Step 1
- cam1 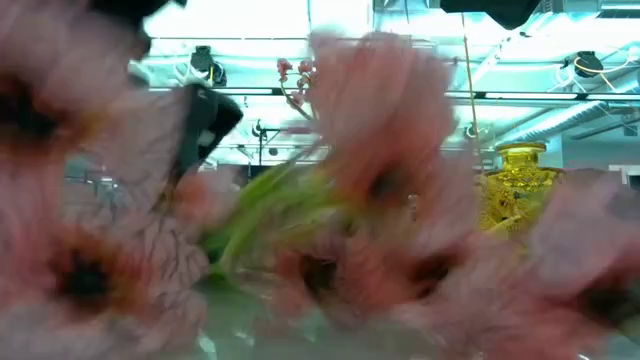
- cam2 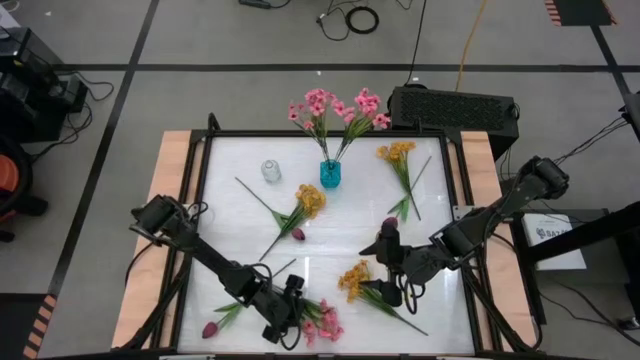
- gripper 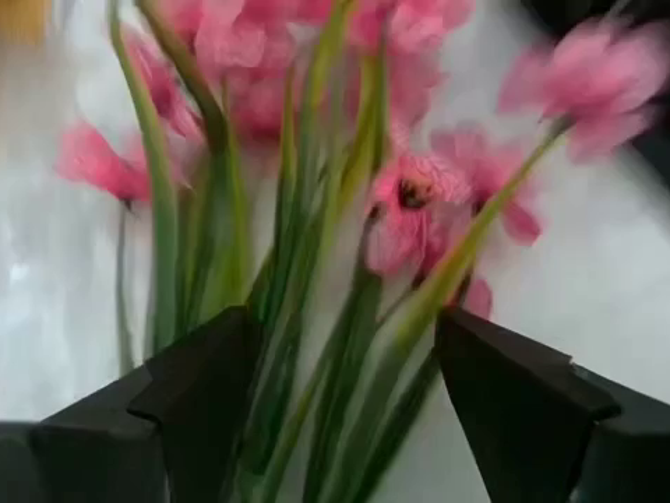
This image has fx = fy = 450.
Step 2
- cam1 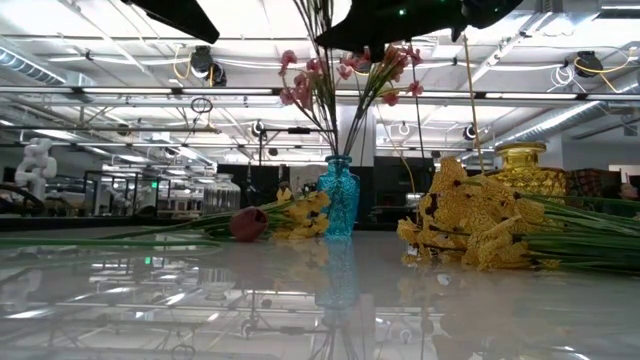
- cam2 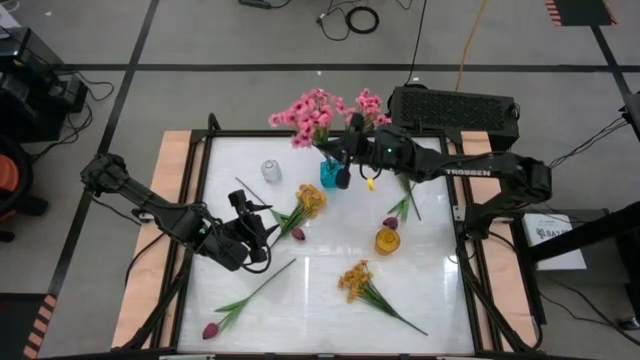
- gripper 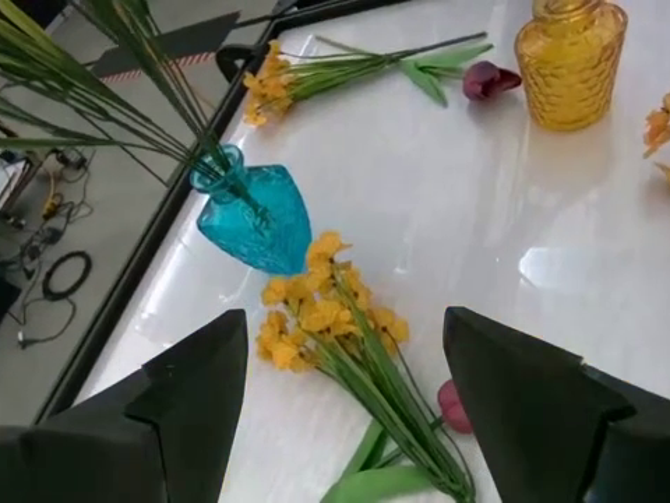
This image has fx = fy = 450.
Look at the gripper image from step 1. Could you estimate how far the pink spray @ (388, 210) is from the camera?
The z-distance from the camera to the pink spray @ (388, 210) is 0.114 m.
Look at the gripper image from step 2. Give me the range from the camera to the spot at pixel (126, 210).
The distance between the lens and the spot at pixel (126, 210) is 2.338 m.
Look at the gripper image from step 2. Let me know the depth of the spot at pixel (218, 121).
Relative to the camera, the spot at pixel (218, 121) sits at a depth of 0.607 m.
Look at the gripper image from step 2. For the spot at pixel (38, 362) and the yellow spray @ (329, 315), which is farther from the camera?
Of the spot at pixel (38, 362) and the yellow spray @ (329, 315), the more remote from the camera is the spot at pixel (38, 362).
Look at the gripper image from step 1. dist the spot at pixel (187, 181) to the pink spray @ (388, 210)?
The pink spray @ (388, 210) lies at a distance from the spot at pixel (187, 181) of about 0.055 m.
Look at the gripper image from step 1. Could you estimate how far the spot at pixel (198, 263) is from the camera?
Looking through the camera, the spot at pixel (198, 263) is about 0.116 m away.
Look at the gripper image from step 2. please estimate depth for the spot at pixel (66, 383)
Seen from the camera, the spot at pixel (66, 383) lies at a depth of 0.433 m.
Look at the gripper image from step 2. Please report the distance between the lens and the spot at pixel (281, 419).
Measured from the camera, the spot at pixel (281, 419) is 0.346 m away.
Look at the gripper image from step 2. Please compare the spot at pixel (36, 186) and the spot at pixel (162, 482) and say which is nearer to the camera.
The spot at pixel (36, 186) and the spot at pixel (162, 482) differ in depth, and the closer of them is the spot at pixel (162, 482).
